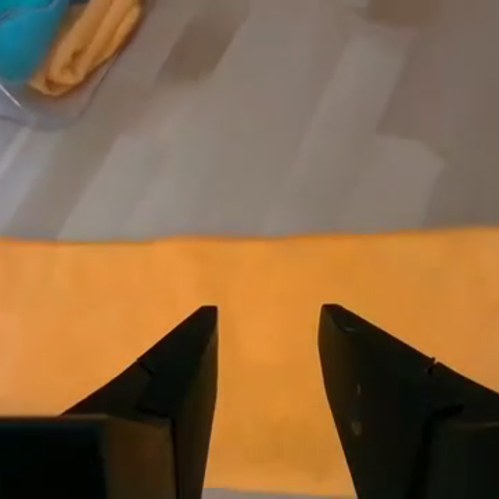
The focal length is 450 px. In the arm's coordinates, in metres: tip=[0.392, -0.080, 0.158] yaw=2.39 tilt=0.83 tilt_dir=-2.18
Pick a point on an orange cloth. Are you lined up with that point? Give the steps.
Orange cloth: at (51, 311)
Going straight down, the gripper lands at: (287, 413)
Gap right in the image ≈ -0.157 m
Gap up in the image ≈ 0.072 m
Image right, in the arm's axes = (cos(yaw), sin(yaw)) = (cos(2.39), sin(2.39)) = (-0.731, 0.683)
Image up, in the arm's axes = (-sin(yaw), cos(yaw)) = (-0.683, -0.731)
Move = gap right · image right + gap up · image up = -0.157 · (-0.731, 0.683) + 0.072 · (-0.683, -0.731) = (0.066, -0.160) m
New position = tip + move = (0.392, -0.080) + (0.066, -0.160) = (0.458, -0.240) m
Distance to move = √(0.066² + (-0.160)²) = 0.173 m
Lined up (within 0.02 m)? 0.173 ≥ 0.02, so no
